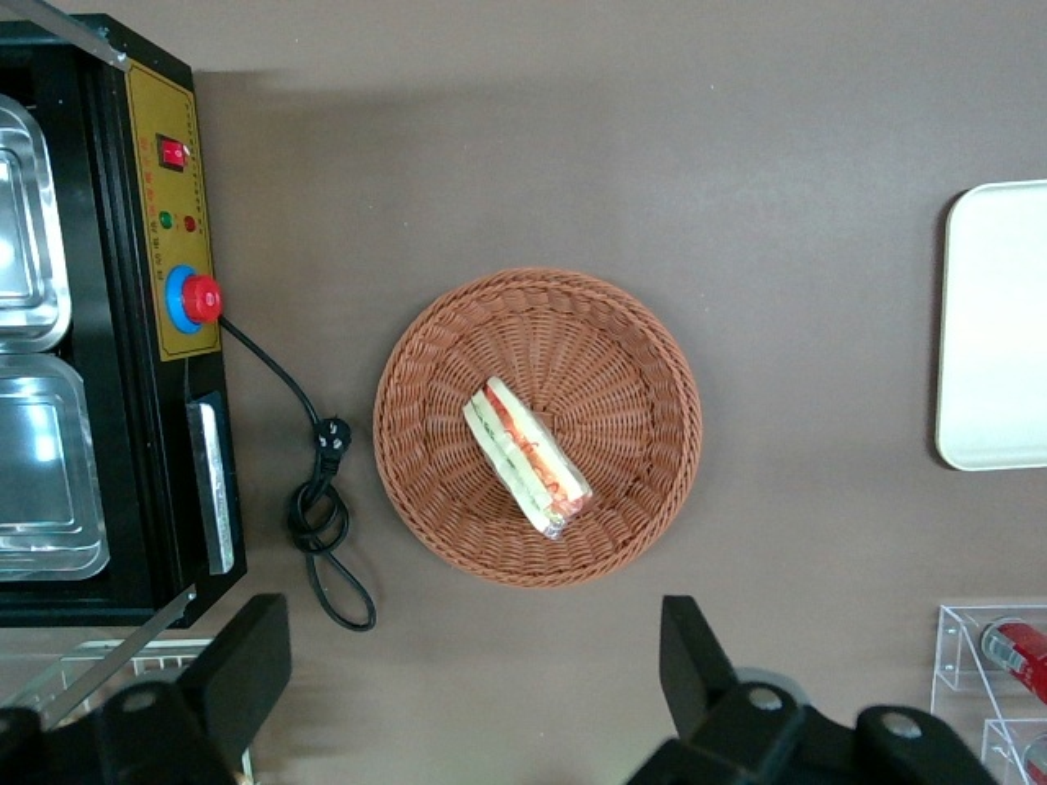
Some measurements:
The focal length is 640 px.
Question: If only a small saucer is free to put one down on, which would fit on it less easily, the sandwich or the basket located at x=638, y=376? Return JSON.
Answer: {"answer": "the basket"}

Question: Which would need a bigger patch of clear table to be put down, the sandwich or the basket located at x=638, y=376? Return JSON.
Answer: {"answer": "the basket"}

